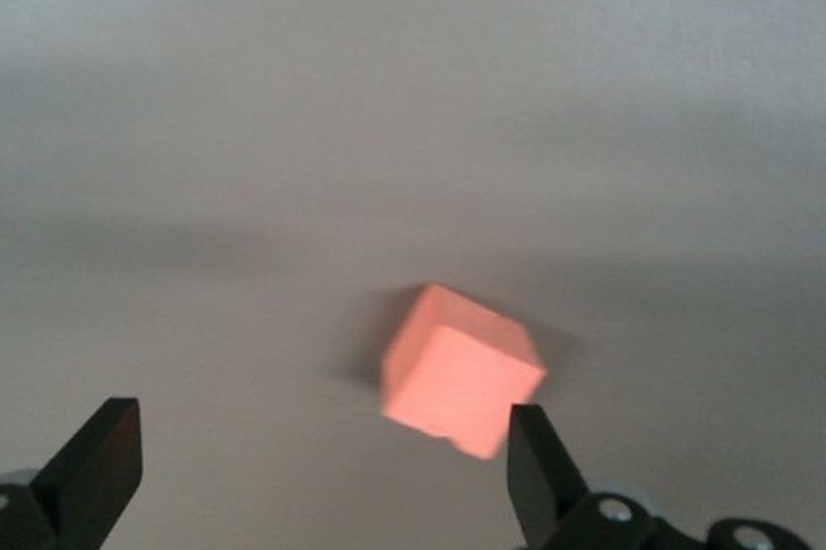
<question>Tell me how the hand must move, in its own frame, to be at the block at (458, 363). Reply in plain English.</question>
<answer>The gripper should go 58 mm to the right, 34 mm down and 153 mm forward.</answer>
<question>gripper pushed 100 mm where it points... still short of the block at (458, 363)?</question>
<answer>yes</answer>
